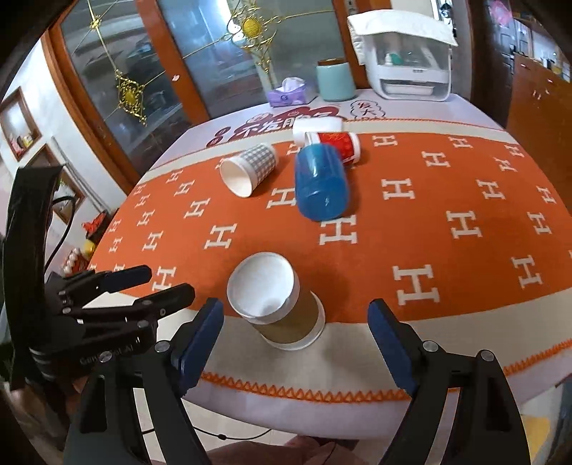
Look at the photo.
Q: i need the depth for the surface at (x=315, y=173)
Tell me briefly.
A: The z-distance from the camera to the surface at (x=315, y=173) is 265 mm.
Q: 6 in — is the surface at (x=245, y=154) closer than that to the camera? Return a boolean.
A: False
